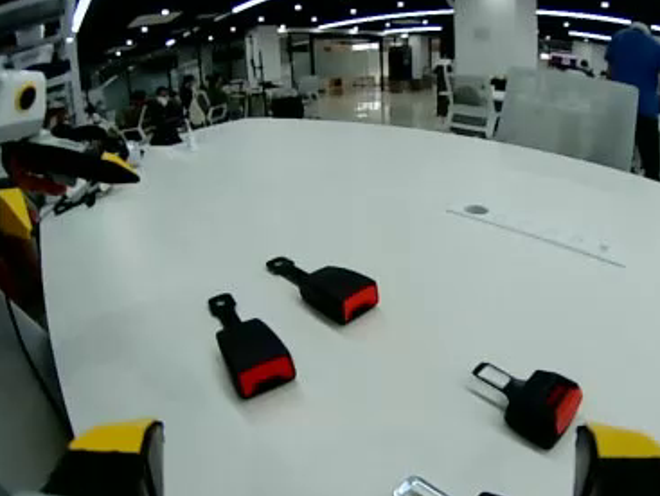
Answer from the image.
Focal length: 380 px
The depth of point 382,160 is 1.055 meters.
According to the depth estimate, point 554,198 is 0.681 meters from the camera.
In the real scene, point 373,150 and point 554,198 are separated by 0.657 meters, point to point.
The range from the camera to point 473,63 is 4.769 meters.
